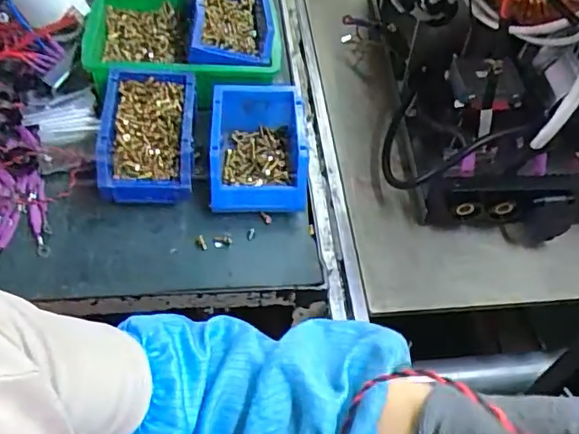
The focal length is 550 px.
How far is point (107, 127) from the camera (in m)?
0.626
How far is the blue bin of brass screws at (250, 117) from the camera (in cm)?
65.5
